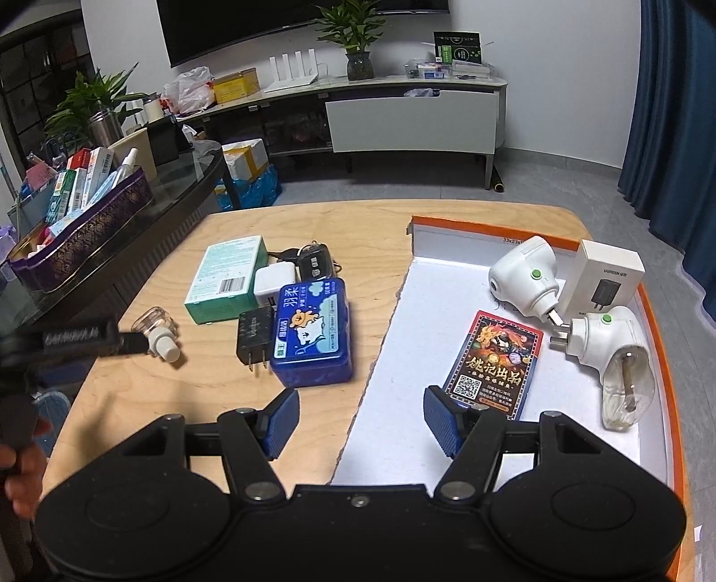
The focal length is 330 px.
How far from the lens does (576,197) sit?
1.166 m

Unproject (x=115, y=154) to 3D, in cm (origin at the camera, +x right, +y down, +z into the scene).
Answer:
(-45.4, -29.6, 44.0)

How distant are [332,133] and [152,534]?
50.28 inches

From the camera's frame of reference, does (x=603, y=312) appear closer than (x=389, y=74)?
Yes

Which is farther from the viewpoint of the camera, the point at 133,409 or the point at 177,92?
the point at 177,92

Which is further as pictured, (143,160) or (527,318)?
(143,160)

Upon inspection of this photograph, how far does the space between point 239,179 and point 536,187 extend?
3.966 ft

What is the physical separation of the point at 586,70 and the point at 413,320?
1610 millimetres

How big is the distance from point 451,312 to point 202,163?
1.765ft

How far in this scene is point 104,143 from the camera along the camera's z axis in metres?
0.470

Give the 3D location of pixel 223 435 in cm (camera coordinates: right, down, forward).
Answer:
(-3.6, 3.1, 7.8)

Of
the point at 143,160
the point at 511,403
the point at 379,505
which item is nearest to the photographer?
the point at 379,505

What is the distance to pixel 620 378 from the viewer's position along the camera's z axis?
18.0 centimetres

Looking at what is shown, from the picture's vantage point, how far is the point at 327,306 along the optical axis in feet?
0.867

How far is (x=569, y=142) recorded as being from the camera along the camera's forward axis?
1245 mm

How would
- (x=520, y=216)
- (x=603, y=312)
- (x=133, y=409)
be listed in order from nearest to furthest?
1. (x=603, y=312)
2. (x=133, y=409)
3. (x=520, y=216)

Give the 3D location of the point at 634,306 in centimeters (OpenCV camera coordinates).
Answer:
(24.3, -0.7, 22.2)

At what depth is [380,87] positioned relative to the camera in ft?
3.318

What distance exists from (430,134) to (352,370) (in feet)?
3.497

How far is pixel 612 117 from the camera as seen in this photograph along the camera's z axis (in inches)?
41.11

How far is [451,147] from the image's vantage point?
106.1 cm

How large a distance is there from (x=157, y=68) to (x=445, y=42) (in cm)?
154.7

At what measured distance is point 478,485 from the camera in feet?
0.190
